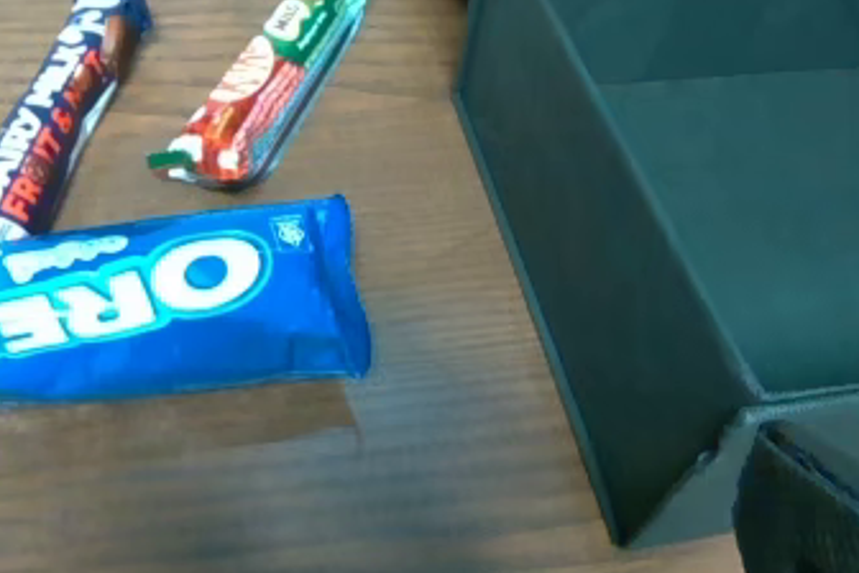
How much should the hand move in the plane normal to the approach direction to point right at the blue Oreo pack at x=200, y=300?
Left: 0.040 meters; down: 0.056 meters.
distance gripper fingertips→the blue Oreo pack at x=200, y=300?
0.132 meters.
